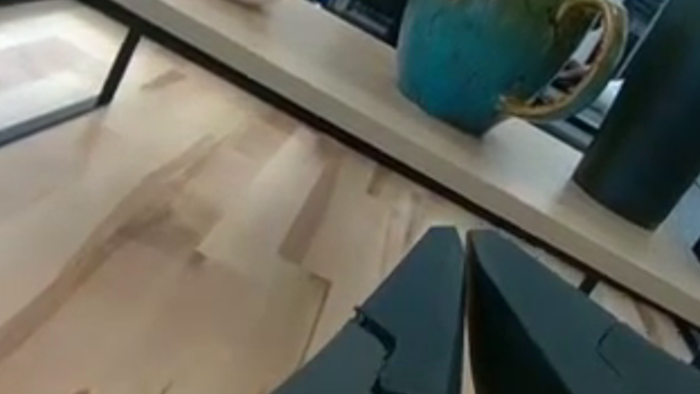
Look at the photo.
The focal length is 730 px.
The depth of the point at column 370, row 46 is 50.4 centimetres.
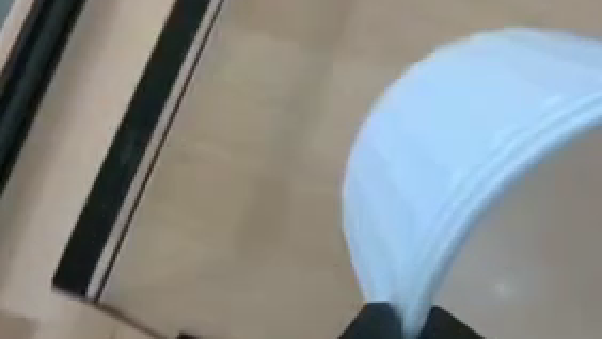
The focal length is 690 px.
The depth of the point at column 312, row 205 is 24.8 centimetres.
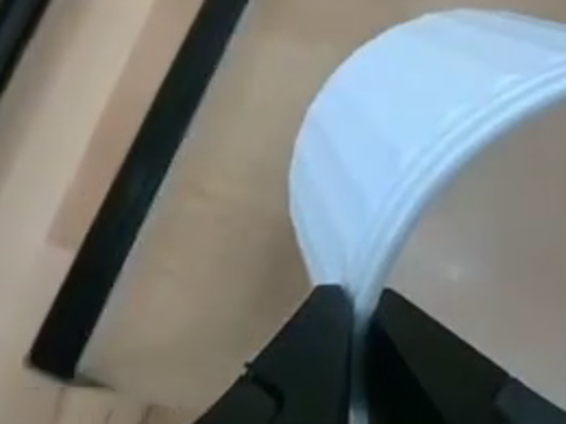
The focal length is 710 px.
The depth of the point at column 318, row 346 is 8.2 centimetres.
